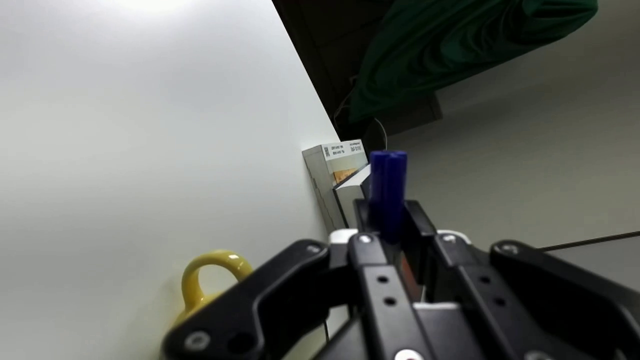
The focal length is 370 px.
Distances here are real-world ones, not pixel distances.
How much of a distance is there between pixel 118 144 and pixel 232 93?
17.9cm

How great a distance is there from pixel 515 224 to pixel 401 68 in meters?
1.112

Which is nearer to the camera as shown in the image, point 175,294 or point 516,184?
point 175,294

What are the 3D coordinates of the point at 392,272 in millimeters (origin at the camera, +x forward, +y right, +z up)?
(101, 19, -25)

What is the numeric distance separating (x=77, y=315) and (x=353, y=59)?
2.836 metres

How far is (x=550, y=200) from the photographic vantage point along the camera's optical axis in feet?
6.738

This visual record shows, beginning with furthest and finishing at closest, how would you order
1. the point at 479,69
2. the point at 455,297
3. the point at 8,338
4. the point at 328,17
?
1. the point at 328,17
2. the point at 479,69
3. the point at 8,338
4. the point at 455,297

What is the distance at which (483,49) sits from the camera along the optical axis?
2076 millimetres

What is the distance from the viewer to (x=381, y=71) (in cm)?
221.8

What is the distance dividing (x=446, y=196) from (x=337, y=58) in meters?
1.344

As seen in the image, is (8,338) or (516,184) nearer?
(8,338)

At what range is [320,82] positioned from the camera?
2.920 meters

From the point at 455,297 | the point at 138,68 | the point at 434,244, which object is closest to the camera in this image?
the point at 455,297

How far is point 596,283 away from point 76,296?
0.838 ft

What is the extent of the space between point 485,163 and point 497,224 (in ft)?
1.600

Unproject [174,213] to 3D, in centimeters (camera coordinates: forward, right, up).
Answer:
(30.4, -12.2, -2.6)

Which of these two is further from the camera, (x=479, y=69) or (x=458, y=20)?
(x=479, y=69)

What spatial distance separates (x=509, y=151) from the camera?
239.9 cm

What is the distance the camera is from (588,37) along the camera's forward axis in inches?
103.70

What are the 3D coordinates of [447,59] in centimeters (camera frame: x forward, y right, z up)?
(212.2, 72.5, 70.5)

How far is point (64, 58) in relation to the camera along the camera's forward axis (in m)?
0.256

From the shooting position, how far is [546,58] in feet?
9.009

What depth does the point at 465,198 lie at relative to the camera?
2.345 m
